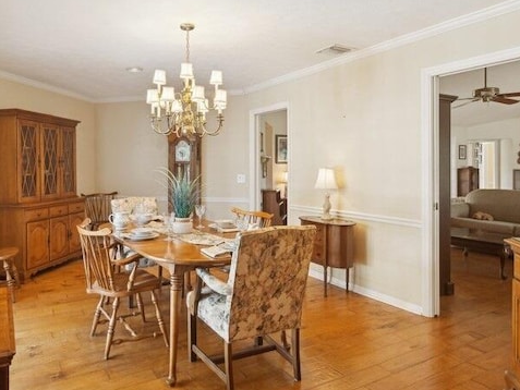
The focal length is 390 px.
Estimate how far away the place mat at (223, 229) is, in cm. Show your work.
Opposite edges: (208, 226), (238, 231)
True size: about 25.1 cm
Apparent size = sqrt((238 - 208)^2 + (231 - 226)^2) = 30 px
Depth = focal length * true size / apparent size = 390 * 25.1 / 30 = 326.3 cm
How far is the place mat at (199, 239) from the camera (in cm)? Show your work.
Opposite edges: (179, 239), (228, 239)
True size: about 36.4 cm
Apparent size = 228 - 179 = 49 px
Depth = focal length * true size / apparent size = 390 * 36.4 / 49 = 289.7 cm
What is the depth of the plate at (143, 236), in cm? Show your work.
Opposite edges: (127, 236), (159, 236)
True size: about 23.3 cm
Apparent size = 159 - 127 = 32 px
Depth = focal length * true size / apparent size = 390 * 23.3 / 32 = 284.0 cm
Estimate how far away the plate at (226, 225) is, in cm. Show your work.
Opposite edges: (214, 224), (235, 224)
True size: about 18.6 cm
Apparent size = 235 - 214 = 21 px
Depth = focal length * true size / apparent size = 390 * 18.6 / 21 = 345.4 cm
